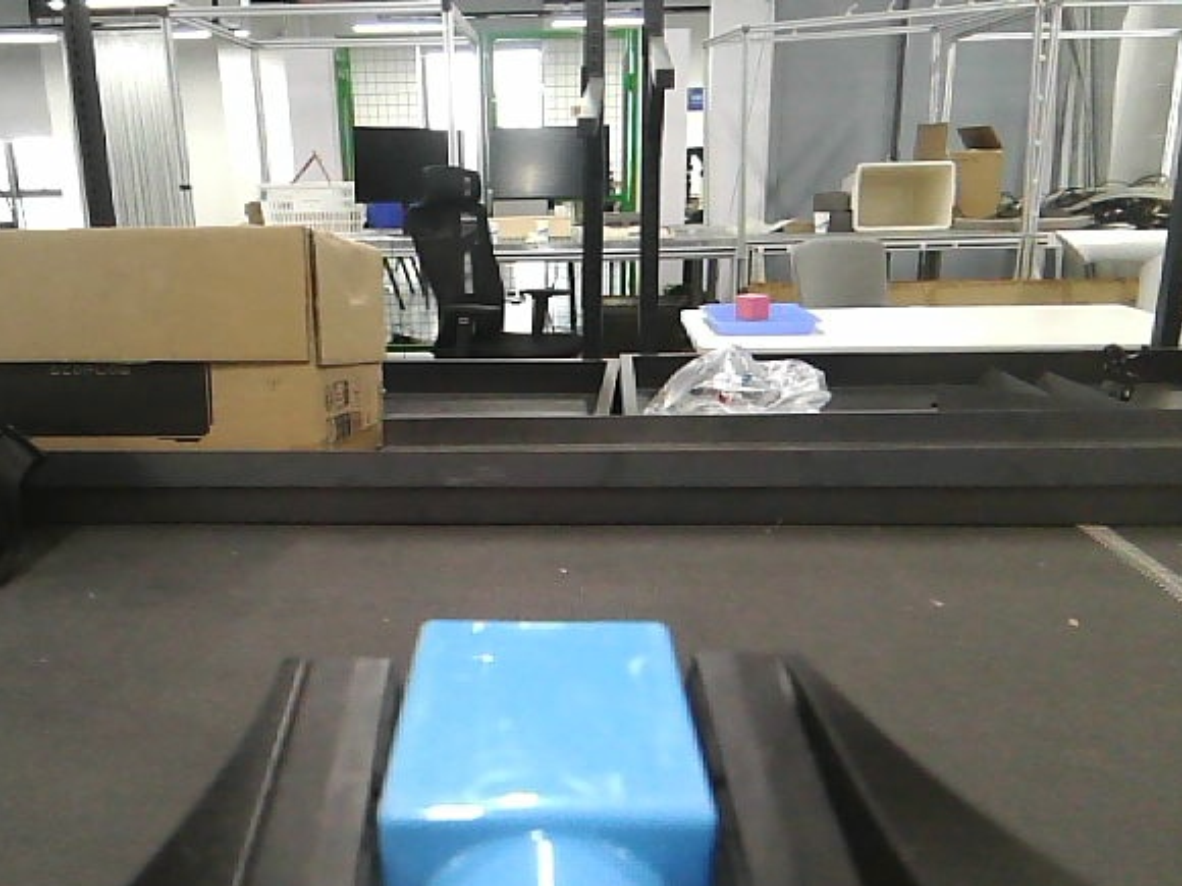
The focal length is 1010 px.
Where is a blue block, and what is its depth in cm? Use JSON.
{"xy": [549, 819], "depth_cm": 8.2}
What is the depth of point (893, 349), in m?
1.911
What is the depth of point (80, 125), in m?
1.853
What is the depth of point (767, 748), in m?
0.090
